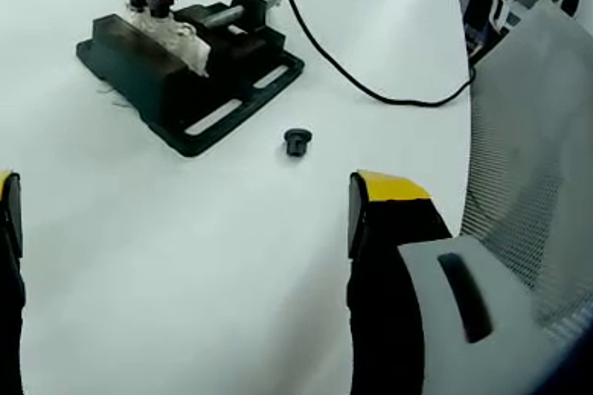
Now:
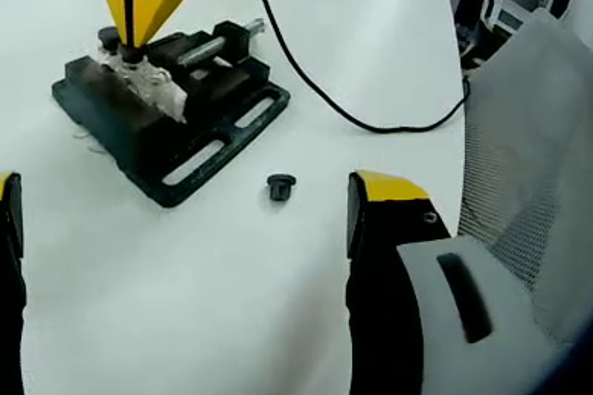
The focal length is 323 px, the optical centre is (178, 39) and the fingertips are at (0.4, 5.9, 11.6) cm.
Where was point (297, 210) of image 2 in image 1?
[313, 166]
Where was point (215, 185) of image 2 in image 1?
[235, 138]
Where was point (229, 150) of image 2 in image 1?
[247, 107]
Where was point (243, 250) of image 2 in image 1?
[262, 200]
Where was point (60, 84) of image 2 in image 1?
[84, 44]
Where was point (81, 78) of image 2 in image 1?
[108, 34]
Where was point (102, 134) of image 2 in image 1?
[126, 87]
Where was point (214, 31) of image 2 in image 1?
[232, 1]
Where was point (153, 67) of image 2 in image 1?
[178, 23]
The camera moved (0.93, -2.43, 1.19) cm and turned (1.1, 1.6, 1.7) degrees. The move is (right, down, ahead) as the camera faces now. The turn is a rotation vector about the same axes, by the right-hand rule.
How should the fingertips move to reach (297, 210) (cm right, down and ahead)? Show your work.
Same point in image 1: (313, 166)
Lens distortion: too large to triangulate
Depth by eye: about 17.2 cm
Right of the camera: about 7.4 cm
Down from the camera: about 10.7 cm
Offset = (right, down, depth) - fingertips = (7.4, 10.7, 17.2) - (0.4, 5.9, 11.6) = (7.0, 4.8, 5.6) cm
Between the fingers? no
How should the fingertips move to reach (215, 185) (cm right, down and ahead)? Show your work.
Same point in image 1: (235, 138)
Lens distortion: too large to triangulate
Depth by eye: about 18.8 cm
Right of the camera: about 2.3 cm
Down from the camera: about 9.2 cm
Offset = (right, down, depth) - fingertips = (2.3, 9.2, 18.8) - (0.4, 5.9, 11.6) = (1.9, 3.3, 7.2) cm
Between the fingers? no
